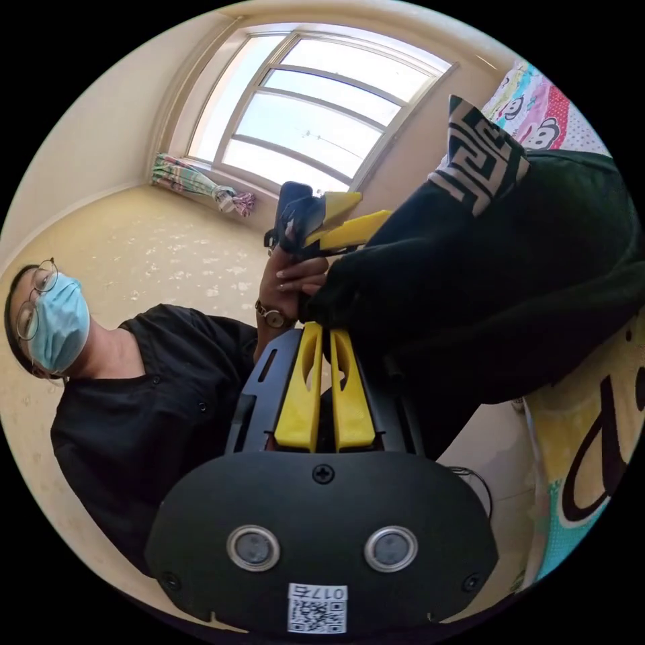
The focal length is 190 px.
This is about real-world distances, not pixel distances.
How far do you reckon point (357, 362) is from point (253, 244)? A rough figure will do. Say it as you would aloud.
One hundred thirty-eight centimetres
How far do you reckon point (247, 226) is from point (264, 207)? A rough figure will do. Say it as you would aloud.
Twenty-one centimetres
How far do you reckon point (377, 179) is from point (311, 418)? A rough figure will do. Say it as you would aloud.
One hundred forty-five centimetres
